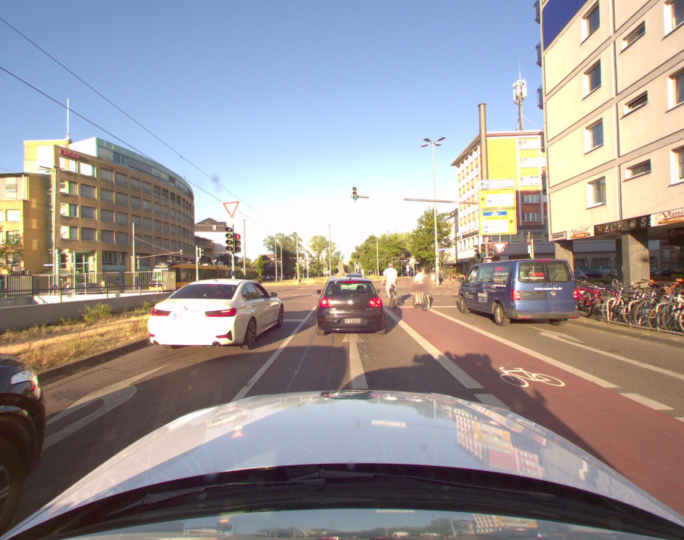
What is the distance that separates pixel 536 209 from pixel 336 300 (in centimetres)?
5204

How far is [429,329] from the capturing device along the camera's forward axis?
8735 millimetres

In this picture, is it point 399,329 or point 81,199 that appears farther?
point 81,199

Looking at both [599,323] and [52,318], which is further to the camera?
[52,318]

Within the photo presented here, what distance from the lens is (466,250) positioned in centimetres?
5731

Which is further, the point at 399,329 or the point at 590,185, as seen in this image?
the point at 590,185

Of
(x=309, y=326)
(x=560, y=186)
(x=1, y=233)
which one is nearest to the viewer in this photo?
(x=309, y=326)

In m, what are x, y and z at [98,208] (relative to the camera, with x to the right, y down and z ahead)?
(-40.72, -10.11, 53.48)

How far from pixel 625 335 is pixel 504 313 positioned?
2.65m

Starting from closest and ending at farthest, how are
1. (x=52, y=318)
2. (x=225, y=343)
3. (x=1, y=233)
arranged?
(x=225, y=343) → (x=52, y=318) → (x=1, y=233)

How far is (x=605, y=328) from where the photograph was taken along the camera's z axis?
8.37 metres

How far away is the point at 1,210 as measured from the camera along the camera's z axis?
52.5 metres

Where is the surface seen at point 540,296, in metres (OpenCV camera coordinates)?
(5.35, 0.71, 8.61)

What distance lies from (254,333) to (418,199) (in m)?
15.7

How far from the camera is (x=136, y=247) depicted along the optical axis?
60098mm

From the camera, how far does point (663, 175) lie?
40.3 feet

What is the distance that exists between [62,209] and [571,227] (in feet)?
240

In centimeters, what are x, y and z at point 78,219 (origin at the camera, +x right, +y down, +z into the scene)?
(-4181, -792, 5079)

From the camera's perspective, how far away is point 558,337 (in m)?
7.46

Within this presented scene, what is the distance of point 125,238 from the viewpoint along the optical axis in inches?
2283

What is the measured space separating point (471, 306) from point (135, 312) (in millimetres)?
12747

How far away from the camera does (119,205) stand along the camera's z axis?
57.0 m

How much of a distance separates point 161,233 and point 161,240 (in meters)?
1.40
